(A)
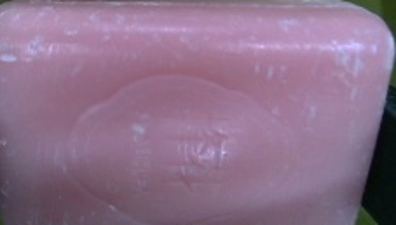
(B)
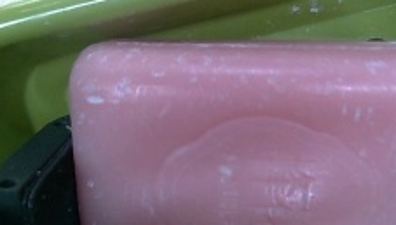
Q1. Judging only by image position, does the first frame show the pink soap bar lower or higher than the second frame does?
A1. higher

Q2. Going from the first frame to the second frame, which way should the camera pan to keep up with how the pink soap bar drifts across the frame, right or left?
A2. right

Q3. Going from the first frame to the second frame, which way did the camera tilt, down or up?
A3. up

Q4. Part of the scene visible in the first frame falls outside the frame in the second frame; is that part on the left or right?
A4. right

